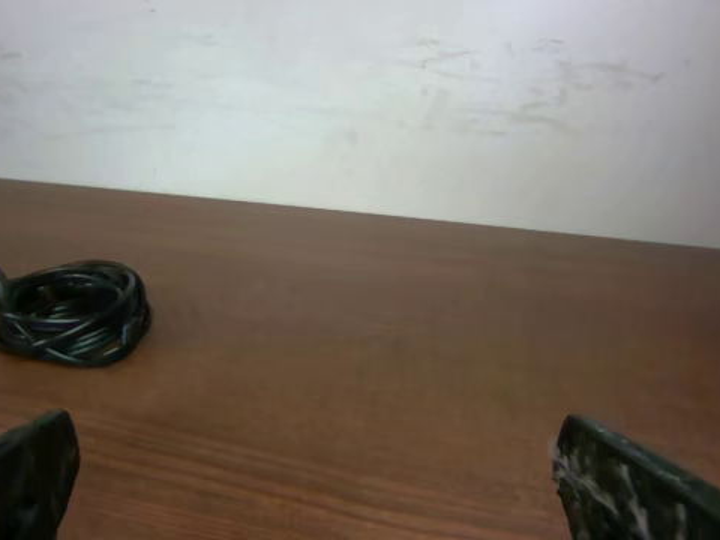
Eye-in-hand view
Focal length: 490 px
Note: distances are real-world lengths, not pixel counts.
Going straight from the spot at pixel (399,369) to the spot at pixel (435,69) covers 345 millimeters.
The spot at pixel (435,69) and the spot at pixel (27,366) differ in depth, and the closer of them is the spot at pixel (27,366).
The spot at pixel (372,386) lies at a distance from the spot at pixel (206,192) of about 406 millimeters.
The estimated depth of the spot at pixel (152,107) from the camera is 596 millimeters.
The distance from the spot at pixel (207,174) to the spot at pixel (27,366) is 354 millimeters.
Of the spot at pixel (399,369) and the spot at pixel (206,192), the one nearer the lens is the spot at pixel (399,369).
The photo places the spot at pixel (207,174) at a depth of 632 millimeters.
